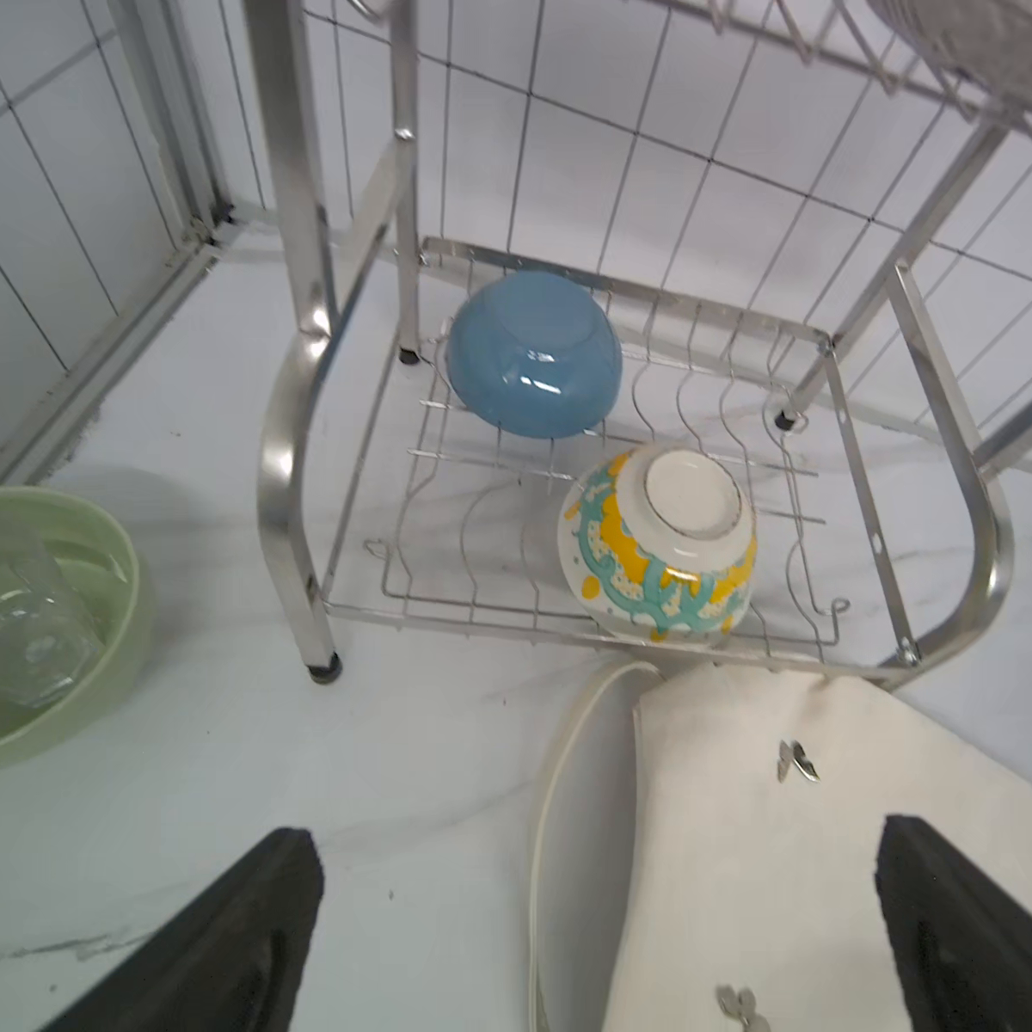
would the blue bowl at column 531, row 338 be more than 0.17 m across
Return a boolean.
false
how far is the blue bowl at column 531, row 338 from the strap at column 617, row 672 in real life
The distance is about 0.180 m.
